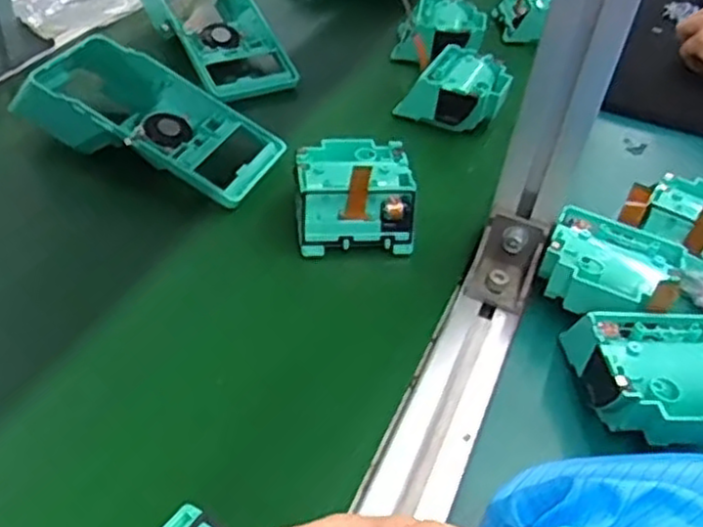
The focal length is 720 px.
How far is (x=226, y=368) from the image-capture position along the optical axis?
0.477 meters

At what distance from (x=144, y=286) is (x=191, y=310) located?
36mm

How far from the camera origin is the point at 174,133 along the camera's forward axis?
508 mm

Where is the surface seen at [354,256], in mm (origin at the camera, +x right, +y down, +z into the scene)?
(2, -5, 461)

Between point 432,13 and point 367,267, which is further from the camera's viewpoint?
point 432,13

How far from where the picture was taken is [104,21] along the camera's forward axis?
2.168ft

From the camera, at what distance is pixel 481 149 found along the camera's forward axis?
59.0 centimetres

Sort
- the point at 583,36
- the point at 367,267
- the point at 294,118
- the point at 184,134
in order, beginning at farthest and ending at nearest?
the point at 294,118, the point at 184,134, the point at 367,267, the point at 583,36

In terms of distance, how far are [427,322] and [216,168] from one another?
190mm

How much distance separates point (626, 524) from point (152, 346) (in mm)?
317

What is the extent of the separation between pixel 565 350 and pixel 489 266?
0.237 ft

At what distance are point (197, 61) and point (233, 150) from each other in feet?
0.391

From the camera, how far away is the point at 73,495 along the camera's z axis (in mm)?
452

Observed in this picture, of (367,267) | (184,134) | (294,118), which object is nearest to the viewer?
(367,267)

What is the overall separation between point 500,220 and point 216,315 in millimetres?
194

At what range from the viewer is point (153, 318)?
0.475 metres

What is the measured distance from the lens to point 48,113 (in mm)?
492

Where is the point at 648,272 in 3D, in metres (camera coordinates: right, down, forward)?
(0.173, 0.005, 0.423)

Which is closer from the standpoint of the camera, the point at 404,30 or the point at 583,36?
the point at 583,36

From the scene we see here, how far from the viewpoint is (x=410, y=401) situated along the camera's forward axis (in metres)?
0.382

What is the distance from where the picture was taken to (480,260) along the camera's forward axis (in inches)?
17.48

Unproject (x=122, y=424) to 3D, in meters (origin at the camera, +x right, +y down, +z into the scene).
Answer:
(-0.149, 0.105, 0.469)
